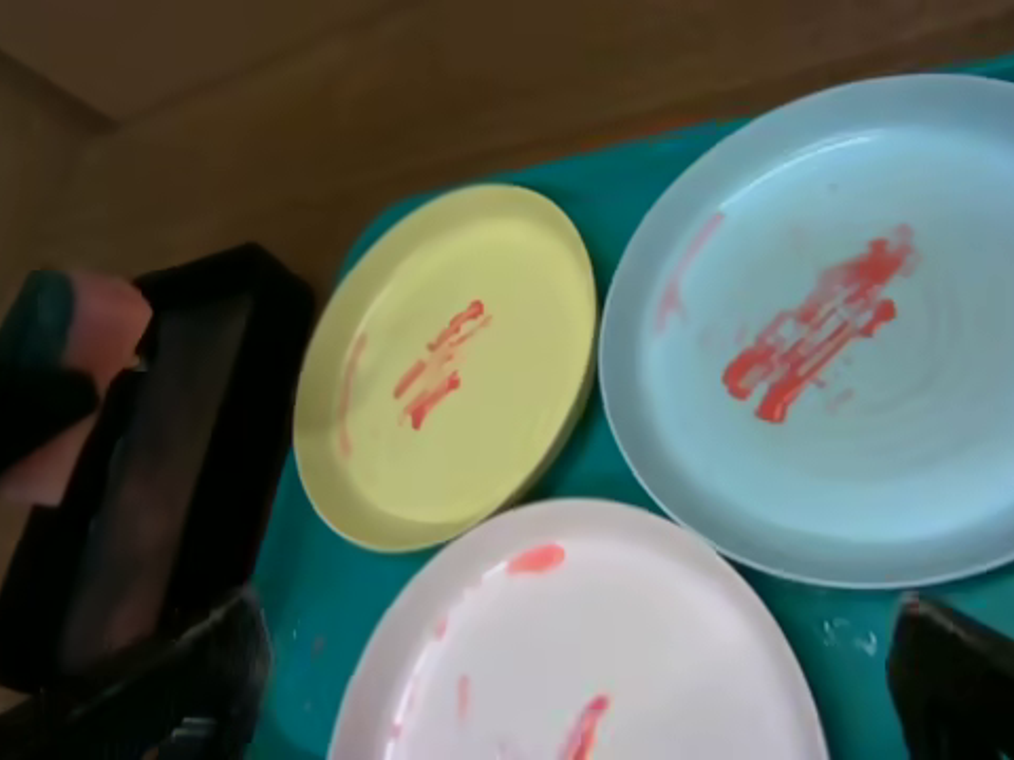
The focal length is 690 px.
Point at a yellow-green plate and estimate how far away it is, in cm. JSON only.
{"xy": [446, 362], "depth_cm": 35.1}
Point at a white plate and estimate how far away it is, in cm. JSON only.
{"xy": [577, 634], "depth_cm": 25.4}
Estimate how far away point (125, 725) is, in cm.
6.6
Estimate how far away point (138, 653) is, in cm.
7.2
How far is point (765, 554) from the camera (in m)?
0.223
